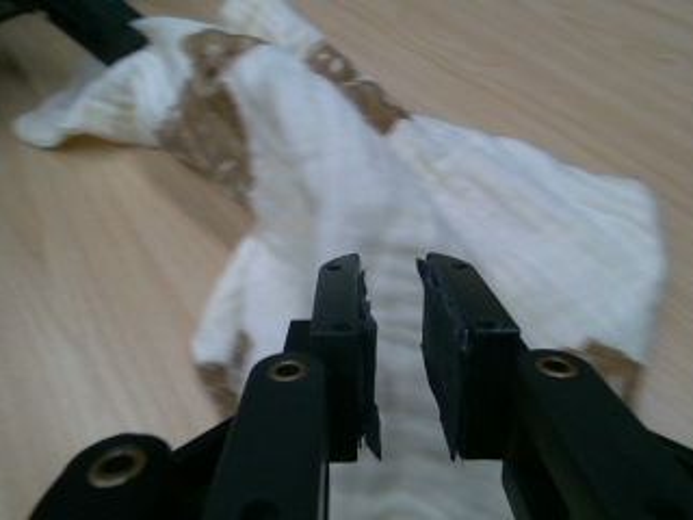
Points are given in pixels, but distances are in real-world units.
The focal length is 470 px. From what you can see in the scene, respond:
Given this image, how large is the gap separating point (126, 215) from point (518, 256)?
0.165 meters

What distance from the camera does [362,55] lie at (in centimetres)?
26.0

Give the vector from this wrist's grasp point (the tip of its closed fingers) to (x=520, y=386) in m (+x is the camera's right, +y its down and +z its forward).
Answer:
(0.015, 0.012, -0.045)

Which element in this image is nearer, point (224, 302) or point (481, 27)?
point (224, 302)

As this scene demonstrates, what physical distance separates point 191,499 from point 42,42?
33.1cm

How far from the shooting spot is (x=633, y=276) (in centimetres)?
16.8

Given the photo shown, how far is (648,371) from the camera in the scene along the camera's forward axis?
0.500 feet

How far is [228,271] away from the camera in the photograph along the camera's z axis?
18.3 centimetres

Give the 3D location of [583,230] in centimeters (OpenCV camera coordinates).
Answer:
(9.1, -1.1, 17.8)

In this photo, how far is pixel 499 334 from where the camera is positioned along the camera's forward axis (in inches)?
2.82

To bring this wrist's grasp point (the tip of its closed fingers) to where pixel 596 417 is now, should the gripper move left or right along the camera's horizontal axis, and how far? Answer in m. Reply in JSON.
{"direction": "right", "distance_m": 0.021}

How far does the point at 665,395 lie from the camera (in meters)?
0.148

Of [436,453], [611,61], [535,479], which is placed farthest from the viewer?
[611,61]

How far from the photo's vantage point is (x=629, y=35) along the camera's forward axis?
0.252 m

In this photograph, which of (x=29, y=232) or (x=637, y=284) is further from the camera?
(x=29, y=232)

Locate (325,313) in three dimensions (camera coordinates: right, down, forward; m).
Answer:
(-0.003, 0.009, 0.081)

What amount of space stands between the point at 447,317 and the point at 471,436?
0.064 feet

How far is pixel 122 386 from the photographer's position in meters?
0.163

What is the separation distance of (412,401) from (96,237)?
15.0cm

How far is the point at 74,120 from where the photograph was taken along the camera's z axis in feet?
0.752

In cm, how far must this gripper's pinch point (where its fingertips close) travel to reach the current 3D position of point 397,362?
4.5

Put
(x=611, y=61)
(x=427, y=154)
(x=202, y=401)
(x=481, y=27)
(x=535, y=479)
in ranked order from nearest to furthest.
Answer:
(x=535, y=479), (x=202, y=401), (x=427, y=154), (x=611, y=61), (x=481, y=27)

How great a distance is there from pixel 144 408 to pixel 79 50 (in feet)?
0.770

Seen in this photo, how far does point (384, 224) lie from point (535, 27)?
183 mm

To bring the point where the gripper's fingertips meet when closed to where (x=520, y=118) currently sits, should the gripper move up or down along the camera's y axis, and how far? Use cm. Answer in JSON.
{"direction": "up", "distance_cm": 7.4}

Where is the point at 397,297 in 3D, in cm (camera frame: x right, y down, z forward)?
(1.7, 1.3, 16.0)

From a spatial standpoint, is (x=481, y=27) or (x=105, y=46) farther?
(x=481, y=27)
